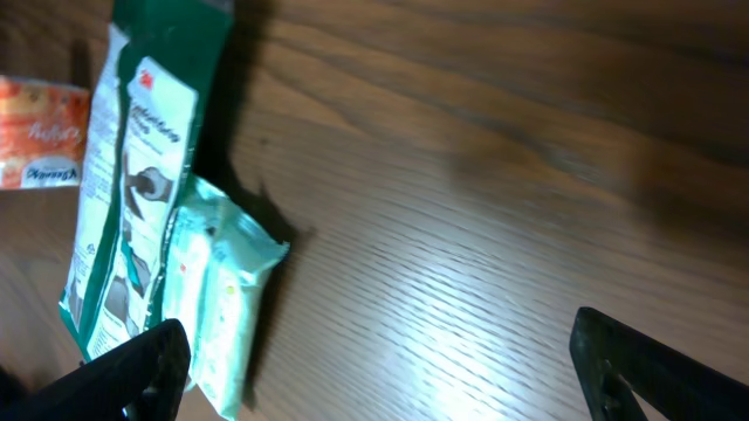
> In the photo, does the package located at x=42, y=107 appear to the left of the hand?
yes
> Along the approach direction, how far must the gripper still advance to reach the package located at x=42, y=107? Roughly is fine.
About 19 cm.
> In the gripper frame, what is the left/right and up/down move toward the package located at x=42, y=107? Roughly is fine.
Left by 22 cm and up by 3 cm.
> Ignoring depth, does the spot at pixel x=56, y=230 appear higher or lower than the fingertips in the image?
Higher.
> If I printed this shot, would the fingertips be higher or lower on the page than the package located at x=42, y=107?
Lower.
